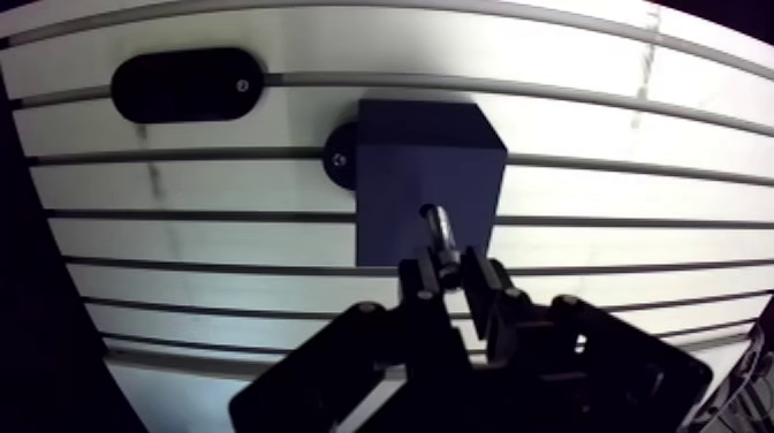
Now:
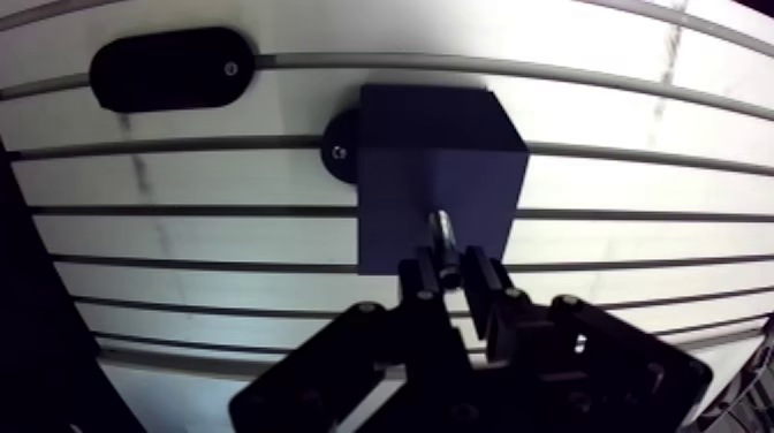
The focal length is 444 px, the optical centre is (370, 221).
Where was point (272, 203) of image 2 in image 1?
[277, 209]
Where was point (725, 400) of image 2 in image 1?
[714, 404]
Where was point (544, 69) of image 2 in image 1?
[526, 87]
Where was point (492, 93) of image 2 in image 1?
[476, 106]
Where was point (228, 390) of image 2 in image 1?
[229, 391]
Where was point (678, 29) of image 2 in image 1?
[652, 47]
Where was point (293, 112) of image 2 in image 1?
[298, 125]
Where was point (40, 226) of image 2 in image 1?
[55, 229]
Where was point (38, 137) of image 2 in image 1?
[58, 144]
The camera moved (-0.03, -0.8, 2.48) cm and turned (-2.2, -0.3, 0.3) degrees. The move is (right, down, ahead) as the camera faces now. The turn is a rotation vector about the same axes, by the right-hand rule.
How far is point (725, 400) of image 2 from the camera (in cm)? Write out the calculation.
Match in image 1: (714, 404)
Lens distortion: too large to triangulate
Depth by eye ≈ 46.1 cm
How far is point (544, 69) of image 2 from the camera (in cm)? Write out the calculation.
Match in image 1: (526, 87)
Lens distortion: too large to triangulate
Depth by eye ≈ 23.5 cm
